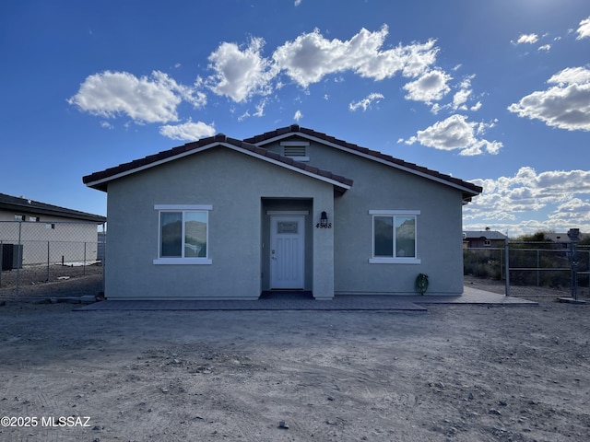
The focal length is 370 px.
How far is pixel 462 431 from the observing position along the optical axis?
11.2 ft

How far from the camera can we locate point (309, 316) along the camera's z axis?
8.72m

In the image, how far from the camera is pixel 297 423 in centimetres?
354

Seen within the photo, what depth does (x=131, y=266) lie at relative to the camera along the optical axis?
34.4 ft

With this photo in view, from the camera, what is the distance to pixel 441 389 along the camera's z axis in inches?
175

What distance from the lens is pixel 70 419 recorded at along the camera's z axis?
3.58m

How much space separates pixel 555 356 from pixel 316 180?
22.4 ft

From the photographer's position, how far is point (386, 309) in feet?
31.1

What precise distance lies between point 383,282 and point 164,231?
22.6ft

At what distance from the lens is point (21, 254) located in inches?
706

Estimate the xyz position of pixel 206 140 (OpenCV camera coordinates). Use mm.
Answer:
(-2446, -2241, 10305)

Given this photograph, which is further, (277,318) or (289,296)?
(289,296)

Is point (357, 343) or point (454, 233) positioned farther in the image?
point (454, 233)

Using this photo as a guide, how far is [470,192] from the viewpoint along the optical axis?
11.9 metres

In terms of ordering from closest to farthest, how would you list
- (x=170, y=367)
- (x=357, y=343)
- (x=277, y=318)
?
(x=170, y=367) < (x=357, y=343) < (x=277, y=318)

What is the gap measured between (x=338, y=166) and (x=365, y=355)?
25.4 feet

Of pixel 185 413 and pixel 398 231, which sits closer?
pixel 185 413

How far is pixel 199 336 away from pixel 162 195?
5.16m

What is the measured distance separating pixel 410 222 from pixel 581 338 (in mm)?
5713

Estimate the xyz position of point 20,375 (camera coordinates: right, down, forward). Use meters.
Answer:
(-3.53, 1.99, 4.77)

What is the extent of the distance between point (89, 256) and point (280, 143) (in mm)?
19410

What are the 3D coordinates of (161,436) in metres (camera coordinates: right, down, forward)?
(-1.17, 1.90, 3.27)

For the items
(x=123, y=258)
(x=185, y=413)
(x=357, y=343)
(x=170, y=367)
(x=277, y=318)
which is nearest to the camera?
(x=185, y=413)
